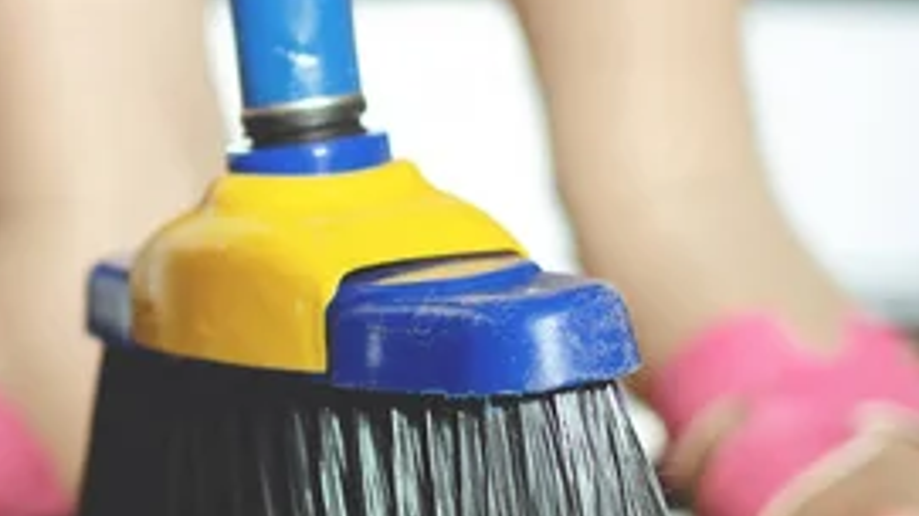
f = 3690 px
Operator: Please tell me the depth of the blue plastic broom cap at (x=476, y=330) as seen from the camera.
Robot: 27.4 inches
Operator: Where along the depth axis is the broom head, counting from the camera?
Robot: 28.3 inches
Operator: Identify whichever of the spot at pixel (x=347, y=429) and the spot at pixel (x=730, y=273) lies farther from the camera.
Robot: the spot at pixel (x=730, y=273)
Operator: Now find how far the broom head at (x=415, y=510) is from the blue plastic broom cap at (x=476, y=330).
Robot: 1.7 inches
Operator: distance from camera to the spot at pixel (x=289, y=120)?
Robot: 29.8 inches
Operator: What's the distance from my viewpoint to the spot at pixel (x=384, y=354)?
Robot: 27.9 inches
